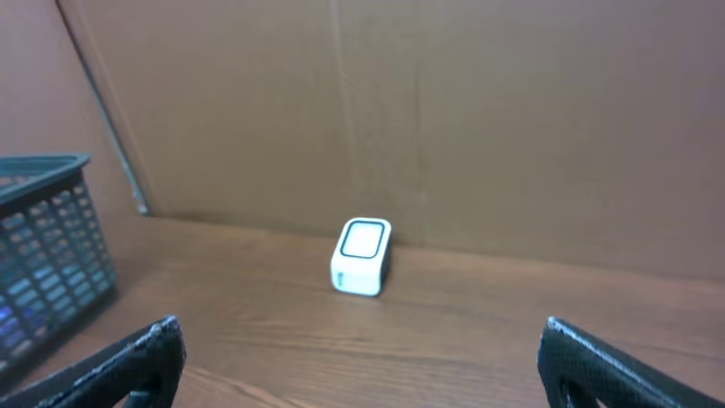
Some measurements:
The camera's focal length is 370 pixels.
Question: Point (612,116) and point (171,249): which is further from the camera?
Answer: point (171,249)

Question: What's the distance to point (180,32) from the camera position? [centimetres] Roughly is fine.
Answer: around 76 cm

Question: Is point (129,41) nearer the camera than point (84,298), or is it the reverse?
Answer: point (84,298)

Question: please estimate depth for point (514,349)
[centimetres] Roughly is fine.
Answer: around 51 cm

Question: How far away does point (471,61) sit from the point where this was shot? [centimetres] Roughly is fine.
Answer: around 57 cm

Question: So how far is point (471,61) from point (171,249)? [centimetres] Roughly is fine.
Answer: around 77 cm

